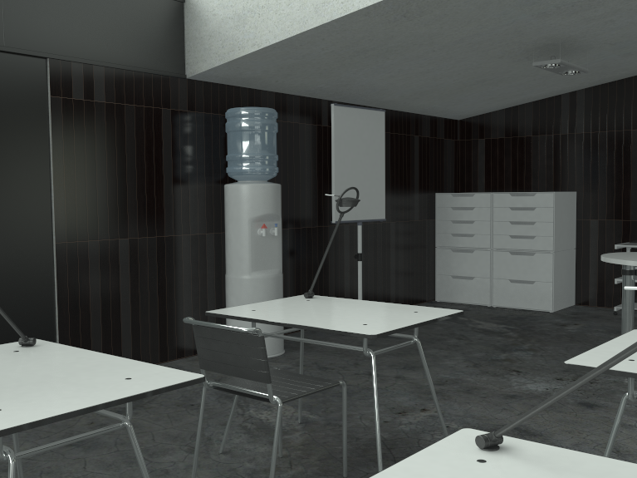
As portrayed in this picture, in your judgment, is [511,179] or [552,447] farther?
[511,179]

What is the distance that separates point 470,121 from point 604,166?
1553mm

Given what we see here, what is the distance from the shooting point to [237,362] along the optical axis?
8.94 feet

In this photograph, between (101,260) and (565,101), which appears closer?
(101,260)

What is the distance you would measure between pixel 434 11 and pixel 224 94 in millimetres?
1756

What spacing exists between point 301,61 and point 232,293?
1708mm

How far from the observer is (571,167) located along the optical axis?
7561mm

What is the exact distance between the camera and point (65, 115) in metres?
4.43

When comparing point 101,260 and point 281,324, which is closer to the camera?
point 281,324

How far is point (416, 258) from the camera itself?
769cm

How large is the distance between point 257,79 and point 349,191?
4.01 ft

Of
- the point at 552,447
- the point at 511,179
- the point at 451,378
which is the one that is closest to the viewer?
the point at 552,447

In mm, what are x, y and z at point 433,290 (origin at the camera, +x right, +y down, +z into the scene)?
(1239, 557, 7994)

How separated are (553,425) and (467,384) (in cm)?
83

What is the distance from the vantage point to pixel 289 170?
6067mm

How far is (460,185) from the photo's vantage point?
8343 mm

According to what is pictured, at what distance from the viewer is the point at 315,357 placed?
5.25 m

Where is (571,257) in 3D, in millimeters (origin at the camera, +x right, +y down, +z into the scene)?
(2557, 184, 7491)

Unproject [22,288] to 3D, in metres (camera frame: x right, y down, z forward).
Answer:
(-1.73, 0.29, 4.27)

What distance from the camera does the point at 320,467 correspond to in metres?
3.16

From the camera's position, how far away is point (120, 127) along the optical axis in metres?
4.75

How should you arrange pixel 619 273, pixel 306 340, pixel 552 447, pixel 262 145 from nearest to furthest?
pixel 552 447
pixel 306 340
pixel 262 145
pixel 619 273

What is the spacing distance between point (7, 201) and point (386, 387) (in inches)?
96.9
